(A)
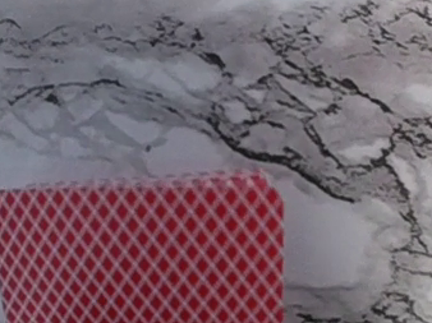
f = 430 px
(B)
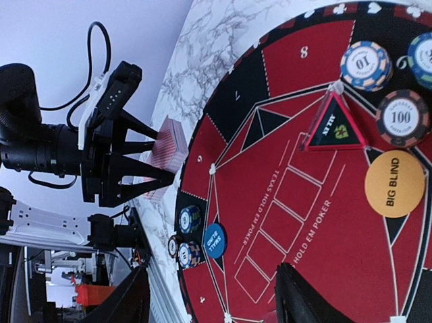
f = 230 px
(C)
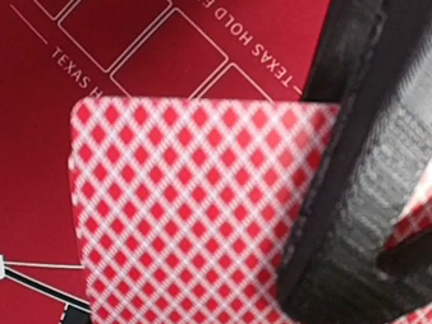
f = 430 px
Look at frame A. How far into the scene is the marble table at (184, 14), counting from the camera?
Approximately 98 mm
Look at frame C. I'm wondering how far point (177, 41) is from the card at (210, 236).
Approximately 147 mm
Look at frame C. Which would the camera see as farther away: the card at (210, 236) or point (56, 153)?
Point (56, 153)
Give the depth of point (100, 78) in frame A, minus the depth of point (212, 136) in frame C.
39 mm
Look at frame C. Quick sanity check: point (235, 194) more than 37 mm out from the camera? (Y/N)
Y
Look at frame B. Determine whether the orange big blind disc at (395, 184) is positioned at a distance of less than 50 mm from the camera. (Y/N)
N
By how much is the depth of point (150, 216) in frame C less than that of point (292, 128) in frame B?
160 mm
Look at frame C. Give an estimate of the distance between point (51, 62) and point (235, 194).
Approximately 165 mm
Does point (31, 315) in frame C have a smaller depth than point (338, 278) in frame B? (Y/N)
N
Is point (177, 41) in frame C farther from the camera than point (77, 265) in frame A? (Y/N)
Y
